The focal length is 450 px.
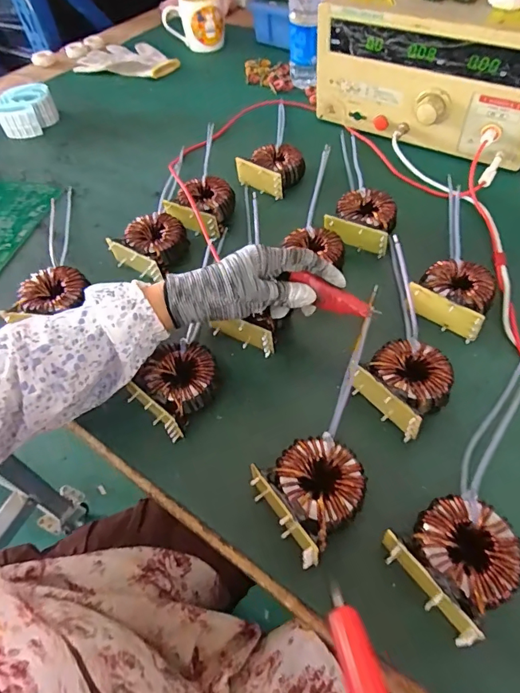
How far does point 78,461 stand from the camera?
120.2 centimetres

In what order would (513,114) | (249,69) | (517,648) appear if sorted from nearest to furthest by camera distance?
1. (517,648)
2. (513,114)
3. (249,69)

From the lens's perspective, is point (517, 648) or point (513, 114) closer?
point (517, 648)

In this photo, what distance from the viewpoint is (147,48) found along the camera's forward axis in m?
0.90

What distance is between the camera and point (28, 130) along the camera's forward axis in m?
0.72

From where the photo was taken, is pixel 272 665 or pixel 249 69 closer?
pixel 272 665

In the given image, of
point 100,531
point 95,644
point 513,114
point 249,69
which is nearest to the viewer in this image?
point 95,644

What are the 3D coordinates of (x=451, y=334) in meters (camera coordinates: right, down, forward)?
(0.195, -0.013, 0.453)

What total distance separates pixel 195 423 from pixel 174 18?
100.0cm

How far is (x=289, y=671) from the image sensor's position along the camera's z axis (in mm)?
410

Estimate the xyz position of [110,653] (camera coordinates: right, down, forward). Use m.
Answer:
(-0.114, 0.234, 0.370)

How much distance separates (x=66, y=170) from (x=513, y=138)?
63.1 centimetres

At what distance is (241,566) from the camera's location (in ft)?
1.15

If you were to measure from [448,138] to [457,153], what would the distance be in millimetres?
25

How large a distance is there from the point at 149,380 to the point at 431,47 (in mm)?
537

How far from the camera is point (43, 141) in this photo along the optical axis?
73.1 cm

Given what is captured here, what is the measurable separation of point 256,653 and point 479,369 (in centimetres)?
34.4

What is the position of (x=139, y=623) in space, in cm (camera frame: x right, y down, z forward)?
(-10.8, 24.8, 43.1)

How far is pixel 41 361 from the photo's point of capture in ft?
1.14

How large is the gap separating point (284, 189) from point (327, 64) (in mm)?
224

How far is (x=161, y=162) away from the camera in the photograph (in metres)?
0.65

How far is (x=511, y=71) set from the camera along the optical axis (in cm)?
51.0

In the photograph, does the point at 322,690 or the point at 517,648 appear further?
the point at 322,690
